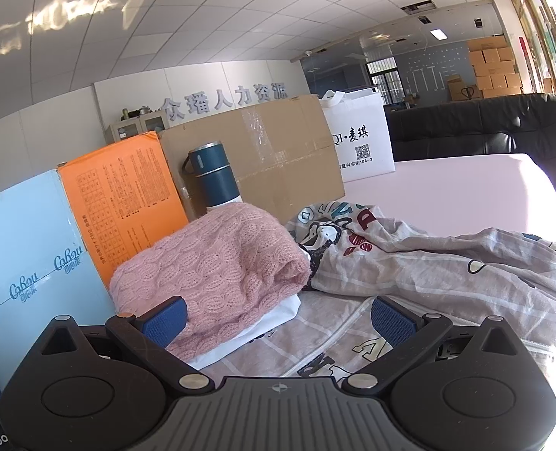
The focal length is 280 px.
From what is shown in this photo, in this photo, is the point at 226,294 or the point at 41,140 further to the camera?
the point at 41,140

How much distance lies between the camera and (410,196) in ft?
1.936

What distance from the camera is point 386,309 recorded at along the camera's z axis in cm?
11.8

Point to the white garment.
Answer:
(271, 316)

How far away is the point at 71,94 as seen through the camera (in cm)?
293.8

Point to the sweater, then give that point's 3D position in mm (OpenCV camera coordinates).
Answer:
(214, 270), at (-66, 46, 289)

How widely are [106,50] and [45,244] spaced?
342.2 centimetres

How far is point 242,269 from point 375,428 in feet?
0.852

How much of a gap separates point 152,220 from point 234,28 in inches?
154.72

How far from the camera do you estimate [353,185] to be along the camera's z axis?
822mm

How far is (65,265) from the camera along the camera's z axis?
0.341 m

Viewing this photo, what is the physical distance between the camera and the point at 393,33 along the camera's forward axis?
14.786ft

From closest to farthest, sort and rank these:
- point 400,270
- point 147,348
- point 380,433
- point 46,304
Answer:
point 380,433 → point 147,348 → point 400,270 → point 46,304

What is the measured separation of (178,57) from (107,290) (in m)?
4.360

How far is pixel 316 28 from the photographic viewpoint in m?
3.959

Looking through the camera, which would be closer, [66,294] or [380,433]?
[380,433]

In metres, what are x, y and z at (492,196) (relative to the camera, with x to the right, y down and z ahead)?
(0.422, -0.058, 0.448)

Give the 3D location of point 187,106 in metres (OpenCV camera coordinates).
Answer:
(-1.452, -1.918, 4.173)

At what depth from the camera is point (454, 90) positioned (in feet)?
16.634
